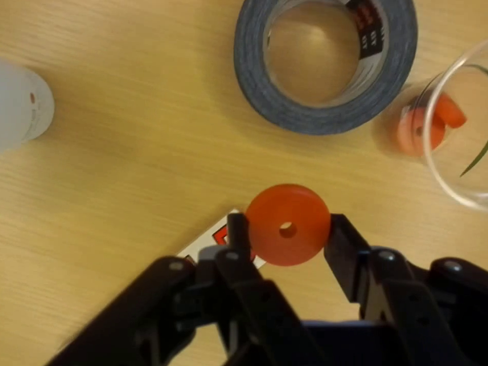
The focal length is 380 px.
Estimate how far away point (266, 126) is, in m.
0.309
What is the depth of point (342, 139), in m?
0.309
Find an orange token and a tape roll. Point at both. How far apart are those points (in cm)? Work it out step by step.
Orange token: at (287, 213), depth ≈ 16.2 cm
Tape roll: at (385, 17), depth ≈ 24.6 cm
Gap in the image plane ≈ 14.6 cm
Depth gap = 24.6 - 16.2 = 8.4 cm
Distance = √(gap in the image plane² + depth gap²) = √(14.6² + 8.4²) = 16.8 cm
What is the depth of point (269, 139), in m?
0.311
